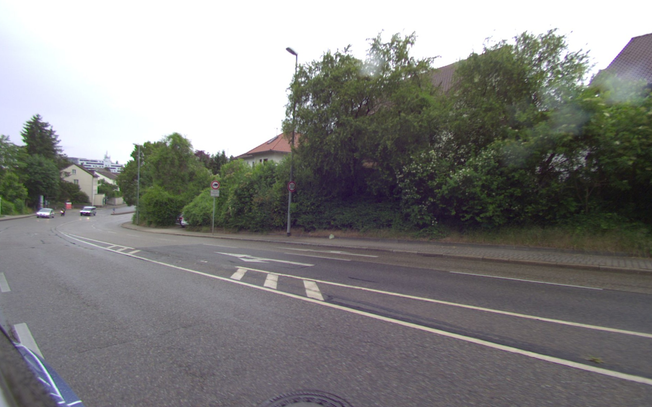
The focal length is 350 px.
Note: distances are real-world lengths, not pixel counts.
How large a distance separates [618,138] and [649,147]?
30.4 inches

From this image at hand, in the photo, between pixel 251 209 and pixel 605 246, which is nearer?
pixel 605 246

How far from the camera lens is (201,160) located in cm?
5074

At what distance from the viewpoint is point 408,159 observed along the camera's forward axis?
14.6m

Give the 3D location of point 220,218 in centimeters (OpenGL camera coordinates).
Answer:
(-761, -108, -2474)

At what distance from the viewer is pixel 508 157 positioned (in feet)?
42.0

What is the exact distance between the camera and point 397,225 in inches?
624

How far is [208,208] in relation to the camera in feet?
87.9

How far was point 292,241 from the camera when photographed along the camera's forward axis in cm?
1771

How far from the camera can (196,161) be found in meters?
48.1

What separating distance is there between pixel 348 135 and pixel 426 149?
10.9ft

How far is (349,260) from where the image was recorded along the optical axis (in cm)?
1081

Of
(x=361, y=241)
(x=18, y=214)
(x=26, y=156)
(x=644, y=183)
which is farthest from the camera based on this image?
(x=26, y=156)

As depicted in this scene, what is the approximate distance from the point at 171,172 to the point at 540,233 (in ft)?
123

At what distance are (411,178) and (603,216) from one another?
6444mm

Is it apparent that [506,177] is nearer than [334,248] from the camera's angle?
Yes

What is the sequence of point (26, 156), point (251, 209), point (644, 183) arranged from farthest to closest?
point (26, 156), point (251, 209), point (644, 183)

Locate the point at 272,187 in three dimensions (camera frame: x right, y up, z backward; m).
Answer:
(-3.53, 1.03, -22.49)

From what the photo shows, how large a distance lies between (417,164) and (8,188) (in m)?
74.4

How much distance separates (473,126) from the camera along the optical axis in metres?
13.5

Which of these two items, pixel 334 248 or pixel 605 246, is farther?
pixel 334 248

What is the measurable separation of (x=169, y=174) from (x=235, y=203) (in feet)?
68.0

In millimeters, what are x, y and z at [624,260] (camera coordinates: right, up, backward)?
(8463, -1572, -9940)
